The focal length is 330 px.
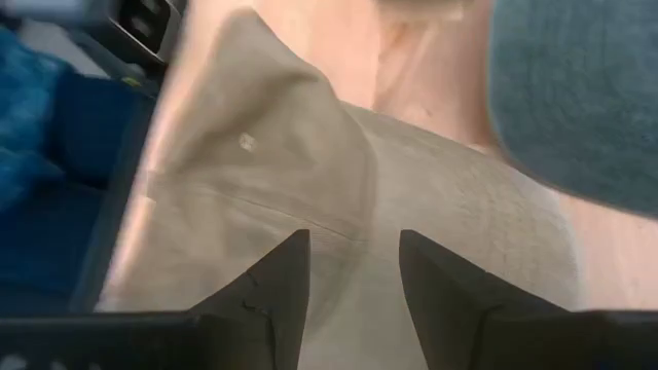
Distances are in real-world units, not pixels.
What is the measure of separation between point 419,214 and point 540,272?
0.198 ft

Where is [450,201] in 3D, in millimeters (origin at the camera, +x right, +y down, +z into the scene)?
(63, 8, 170)

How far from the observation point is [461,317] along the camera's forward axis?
69 mm

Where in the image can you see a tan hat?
(267, 175)

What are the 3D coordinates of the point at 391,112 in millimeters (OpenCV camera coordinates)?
(37, -43, 194)

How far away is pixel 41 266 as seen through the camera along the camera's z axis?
1.703 ft

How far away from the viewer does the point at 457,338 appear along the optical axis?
7.1 centimetres

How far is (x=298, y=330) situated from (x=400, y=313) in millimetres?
93

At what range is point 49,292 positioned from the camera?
506 millimetres

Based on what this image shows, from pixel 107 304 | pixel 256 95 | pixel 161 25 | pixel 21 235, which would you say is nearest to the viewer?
pixel 256 95

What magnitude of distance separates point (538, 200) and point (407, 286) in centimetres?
10.5

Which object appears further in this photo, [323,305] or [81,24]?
[81,24]

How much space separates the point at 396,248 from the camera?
0.170m

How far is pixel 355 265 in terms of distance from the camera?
171mm

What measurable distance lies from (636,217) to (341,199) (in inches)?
5.37

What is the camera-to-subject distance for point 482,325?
61 mm

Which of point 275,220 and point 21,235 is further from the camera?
point 21,235

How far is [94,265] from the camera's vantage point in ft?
0.690
